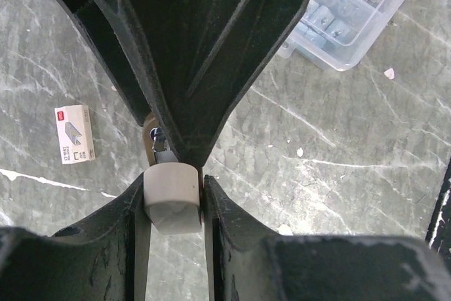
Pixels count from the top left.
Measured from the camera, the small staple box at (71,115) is 264mm away.
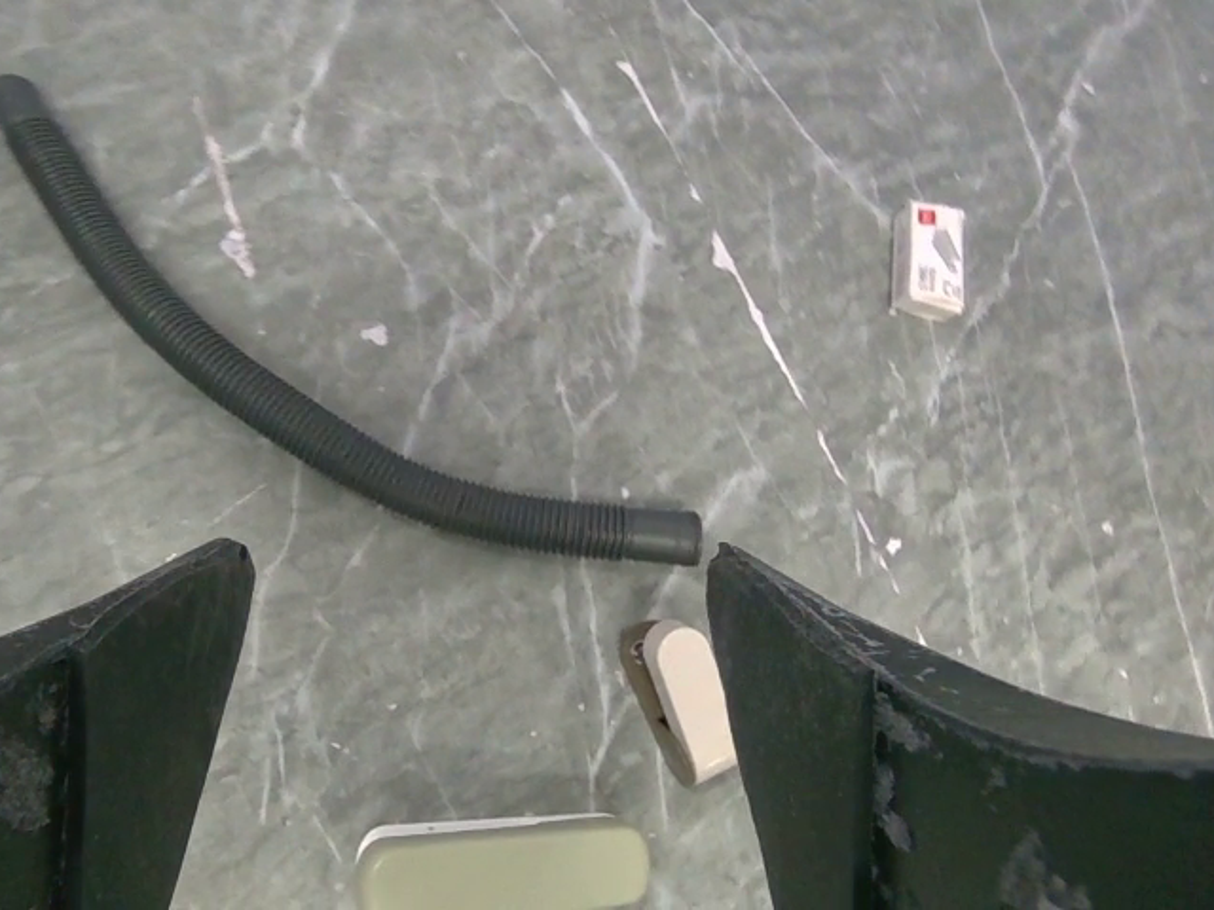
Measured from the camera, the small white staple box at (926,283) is 401mm away.
